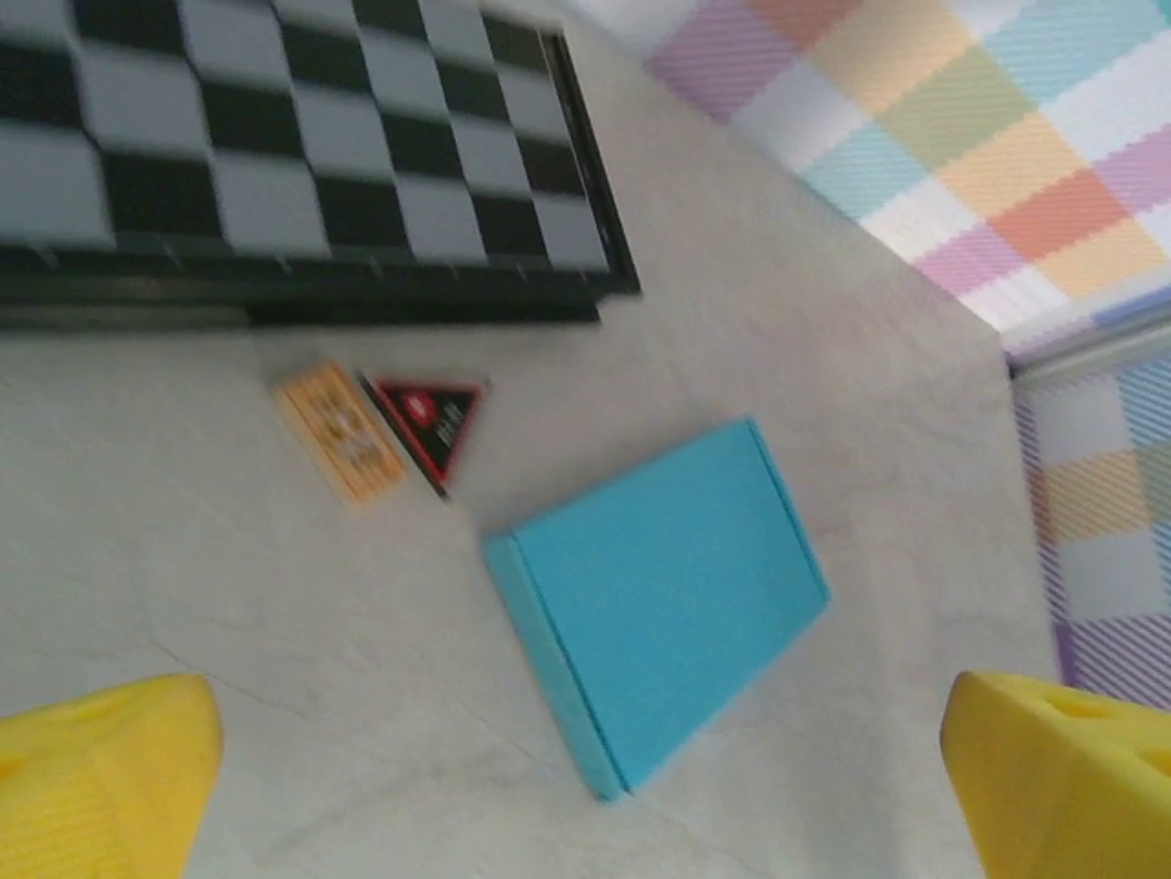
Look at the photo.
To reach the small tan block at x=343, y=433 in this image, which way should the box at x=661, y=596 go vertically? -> up
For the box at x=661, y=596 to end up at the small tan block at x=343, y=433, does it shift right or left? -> left
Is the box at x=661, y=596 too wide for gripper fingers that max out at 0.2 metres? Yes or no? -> no
